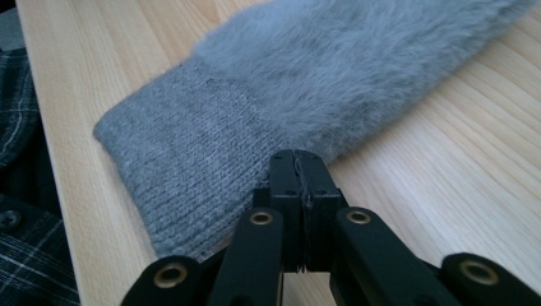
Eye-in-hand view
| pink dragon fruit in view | No. |
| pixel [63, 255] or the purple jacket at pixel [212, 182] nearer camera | Not in frame. |
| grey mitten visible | Yes. |
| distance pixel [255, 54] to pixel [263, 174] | 8cm. |
